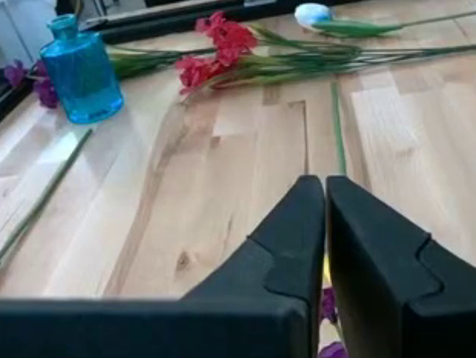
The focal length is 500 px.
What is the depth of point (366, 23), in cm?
58.8
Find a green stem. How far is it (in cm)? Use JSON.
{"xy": [31, 217], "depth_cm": 39.3}
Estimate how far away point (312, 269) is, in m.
0.065
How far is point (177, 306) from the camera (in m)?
0.035
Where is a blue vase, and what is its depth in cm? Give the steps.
Position in the image: (76, 56)
Edge pixels: (58, 18), (101, 119)
Size in pixels = sqrt((101 - 58)^2 + (119 - 18)^2) = 110 px
True size: about 11.3 cm
Depth = focal length * true size / size in pixels = 500 * 11.3 / 110 = 51.4 cm
